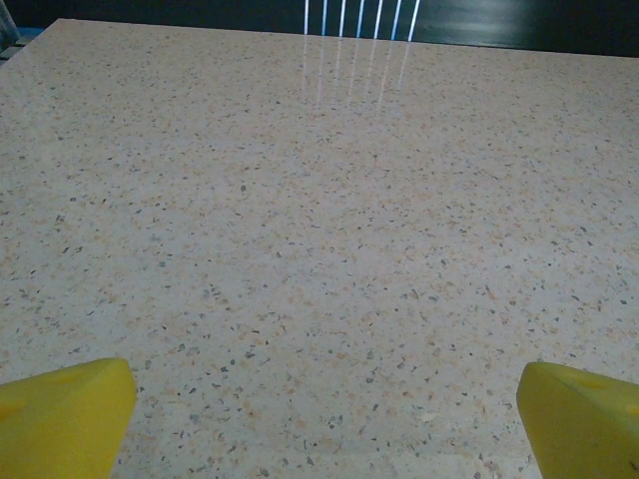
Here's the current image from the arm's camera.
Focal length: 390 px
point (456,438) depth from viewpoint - 15.4 cm.
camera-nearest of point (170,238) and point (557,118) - Point (170,238).
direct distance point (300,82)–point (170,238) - 19.6 cm.
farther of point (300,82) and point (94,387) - Point (300,82).
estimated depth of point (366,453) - 14.9 cm.
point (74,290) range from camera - 18.8 cm.
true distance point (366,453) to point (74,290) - 15.4 cm.
